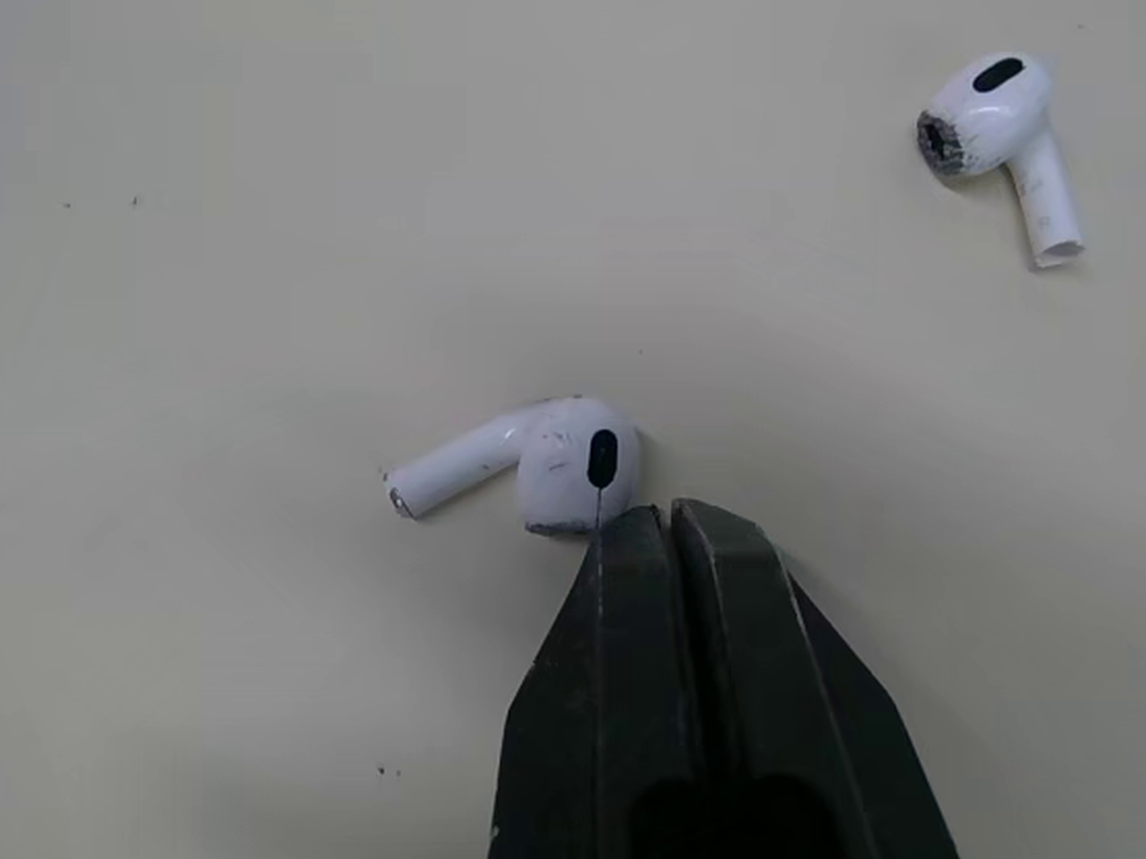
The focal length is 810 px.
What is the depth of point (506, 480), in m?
0.104
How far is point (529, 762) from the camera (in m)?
0.061
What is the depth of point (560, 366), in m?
0.107
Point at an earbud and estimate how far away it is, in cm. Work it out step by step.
Location: (573, 449)
Edge pixels: (405, 465), (639, 465)
Span in pixels = 639 - 405 = 234 px
True span ≈ 2.9 cm
Depth = focal length × true span / span in pixels = 810 × 2.9 / 234 = 10.0 cm
